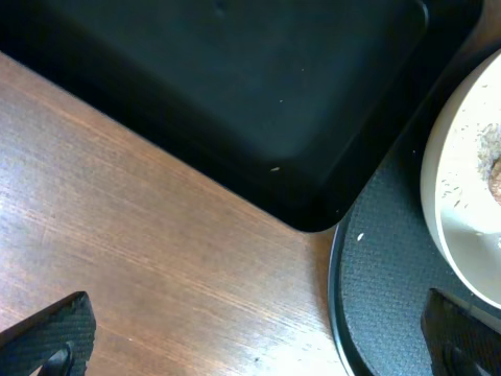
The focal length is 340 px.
- fingertips to the black rectangular tray near column 272, row 88 along approach axis: 17.0 centimetres
- Vertical direction from the gripper's centerline to the black rectangular tray near column 272, row 88 in wrist view: Up
- sideways offset of the black rectangular tray near column 272, row 88 from fingertips: Right: 0.8 centimetres
